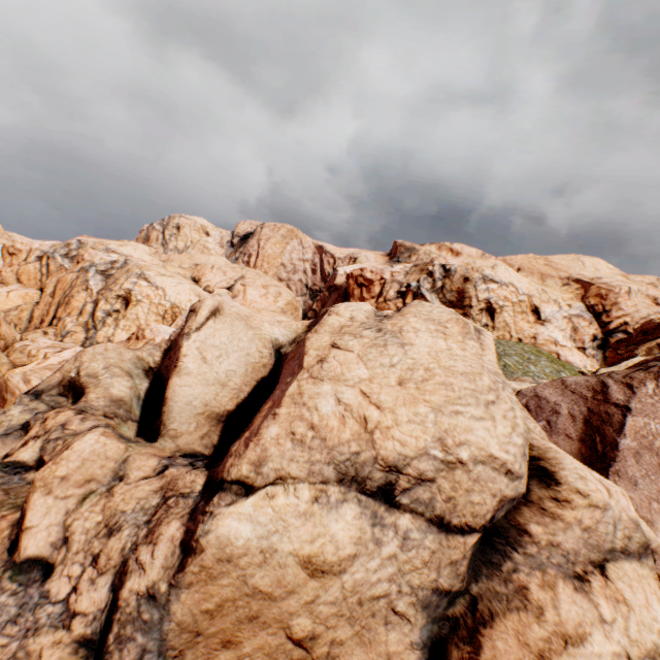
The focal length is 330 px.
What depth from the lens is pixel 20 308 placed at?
45688mm

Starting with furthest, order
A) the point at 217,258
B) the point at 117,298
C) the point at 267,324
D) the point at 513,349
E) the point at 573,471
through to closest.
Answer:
the point at 217,258 → the point at 513,349 → the point at 117,298 → the point at 267,324 → the point at 573,471

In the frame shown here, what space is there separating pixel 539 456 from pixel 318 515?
2.28 meters

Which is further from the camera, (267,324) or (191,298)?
(191,298)

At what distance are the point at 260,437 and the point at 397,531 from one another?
1.51m

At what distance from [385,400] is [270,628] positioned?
216 centimetres

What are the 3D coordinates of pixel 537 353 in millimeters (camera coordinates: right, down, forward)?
(32567, 3636, 51719)

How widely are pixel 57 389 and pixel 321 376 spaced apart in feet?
20.9

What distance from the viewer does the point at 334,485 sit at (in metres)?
2.94

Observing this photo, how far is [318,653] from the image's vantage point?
279 centimetres

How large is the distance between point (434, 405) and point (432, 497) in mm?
788

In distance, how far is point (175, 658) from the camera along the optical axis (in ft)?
9.18

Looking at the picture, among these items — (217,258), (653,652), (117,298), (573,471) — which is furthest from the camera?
(217,258)

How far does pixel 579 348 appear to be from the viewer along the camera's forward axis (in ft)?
184

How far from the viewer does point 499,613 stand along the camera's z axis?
2.63 meters

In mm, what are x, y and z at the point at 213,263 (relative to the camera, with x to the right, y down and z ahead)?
(-23467, -13454, 66750)

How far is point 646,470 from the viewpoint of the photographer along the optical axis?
457 centimetres

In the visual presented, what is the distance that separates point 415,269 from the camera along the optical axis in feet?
203

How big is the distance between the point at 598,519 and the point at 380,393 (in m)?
2.13

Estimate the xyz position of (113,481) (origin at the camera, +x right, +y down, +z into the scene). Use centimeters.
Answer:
(-260, 182, 398)

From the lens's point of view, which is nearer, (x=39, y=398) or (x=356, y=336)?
(x=356, y=336)

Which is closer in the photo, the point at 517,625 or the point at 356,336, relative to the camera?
the point at 517,625

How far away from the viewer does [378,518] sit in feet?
9.31
